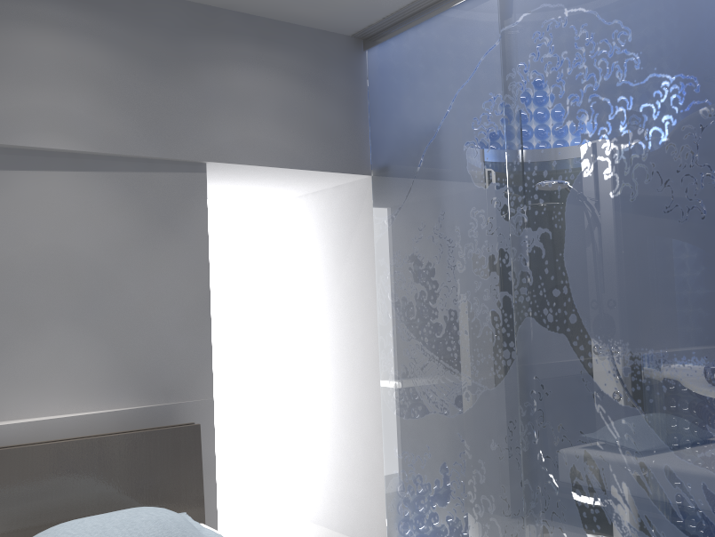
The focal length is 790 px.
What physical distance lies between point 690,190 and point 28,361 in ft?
8.56

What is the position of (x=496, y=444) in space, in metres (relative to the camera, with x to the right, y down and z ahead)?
(0.61, 0.77, 3.46)

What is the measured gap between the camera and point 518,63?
331cm

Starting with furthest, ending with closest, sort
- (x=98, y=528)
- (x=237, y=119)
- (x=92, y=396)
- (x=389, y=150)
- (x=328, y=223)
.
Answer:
(x=328, y=223)
(x=389, y=150)
(x=237, y=119)
(x=92, y=396)
(x=98, y=528)

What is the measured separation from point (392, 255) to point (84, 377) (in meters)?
1.61

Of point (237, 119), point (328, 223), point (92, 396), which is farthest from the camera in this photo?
point (328, 223)

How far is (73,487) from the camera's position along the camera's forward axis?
3.07 meters

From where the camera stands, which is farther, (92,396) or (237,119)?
(237,119)

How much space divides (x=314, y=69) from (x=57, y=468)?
2.27 m

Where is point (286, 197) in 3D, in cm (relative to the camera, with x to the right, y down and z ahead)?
(-45, -44, 495)

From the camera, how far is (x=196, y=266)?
3.66m

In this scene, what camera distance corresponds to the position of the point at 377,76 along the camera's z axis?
418 centimetres

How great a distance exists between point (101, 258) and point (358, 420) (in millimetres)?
1721

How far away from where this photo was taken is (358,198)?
437 cm

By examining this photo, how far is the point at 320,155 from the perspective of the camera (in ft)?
13.3

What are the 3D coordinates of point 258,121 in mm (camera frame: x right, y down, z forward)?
(-482, -720, 3865)

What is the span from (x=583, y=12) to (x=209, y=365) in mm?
2213

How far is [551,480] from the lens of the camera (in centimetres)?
317

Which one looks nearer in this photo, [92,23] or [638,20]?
[638,20]

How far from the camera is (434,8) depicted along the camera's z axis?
3786 mm

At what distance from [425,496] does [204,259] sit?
1.58 metres

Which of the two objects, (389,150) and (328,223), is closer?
(389,150)

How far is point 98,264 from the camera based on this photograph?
11.2ft
